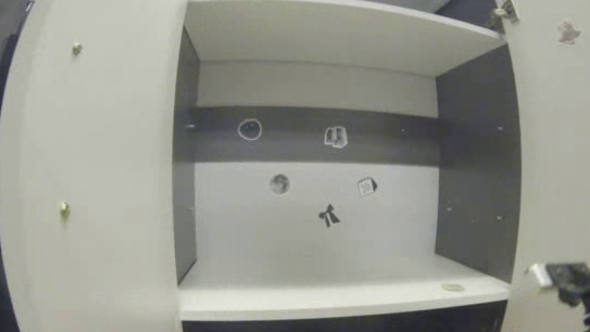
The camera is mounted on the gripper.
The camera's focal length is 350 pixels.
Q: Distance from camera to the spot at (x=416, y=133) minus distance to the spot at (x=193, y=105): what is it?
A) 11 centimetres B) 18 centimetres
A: A)
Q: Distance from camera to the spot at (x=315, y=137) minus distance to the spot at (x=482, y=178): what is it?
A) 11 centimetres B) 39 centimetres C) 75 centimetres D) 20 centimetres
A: A)
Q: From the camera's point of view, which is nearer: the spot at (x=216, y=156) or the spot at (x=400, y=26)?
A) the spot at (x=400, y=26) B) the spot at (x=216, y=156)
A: A)
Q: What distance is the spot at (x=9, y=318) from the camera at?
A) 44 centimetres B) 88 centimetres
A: A)
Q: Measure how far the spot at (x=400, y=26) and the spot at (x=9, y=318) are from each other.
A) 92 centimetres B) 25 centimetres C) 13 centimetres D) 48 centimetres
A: A)
